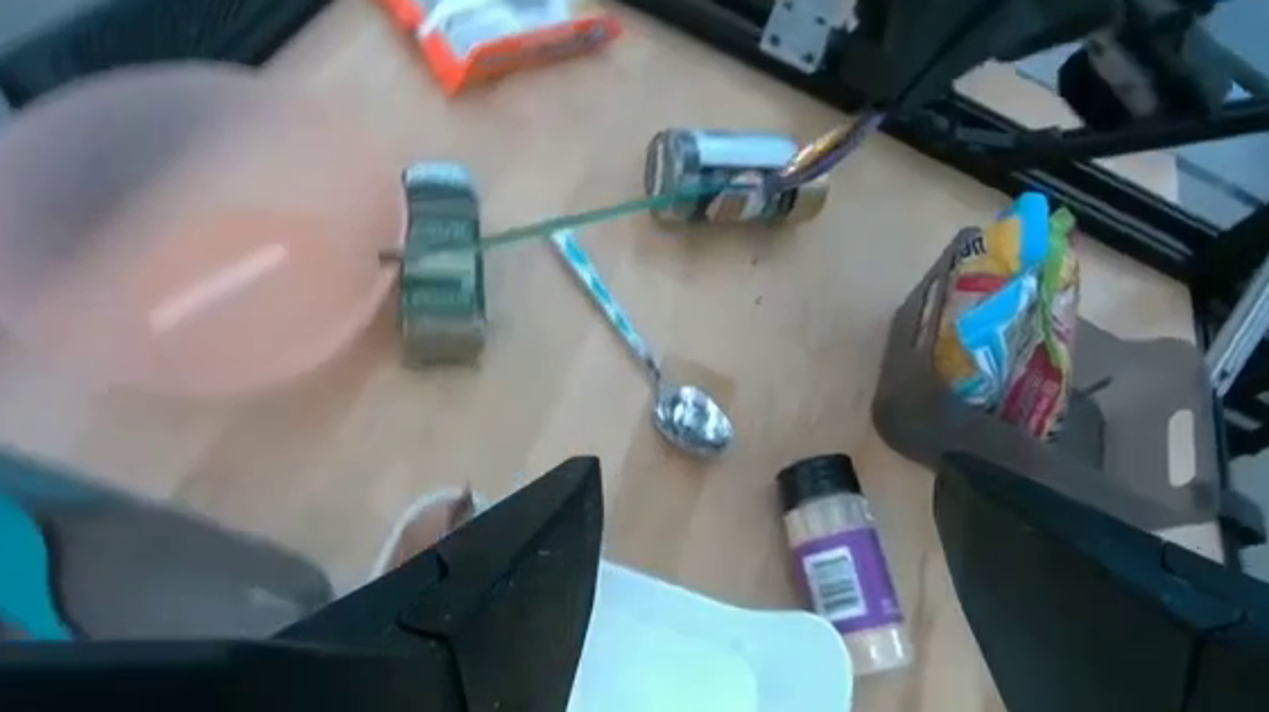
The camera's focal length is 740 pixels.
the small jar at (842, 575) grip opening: 4 centimeters.
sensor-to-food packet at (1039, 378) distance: 39 centimeters.
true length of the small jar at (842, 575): 11 centimeters.
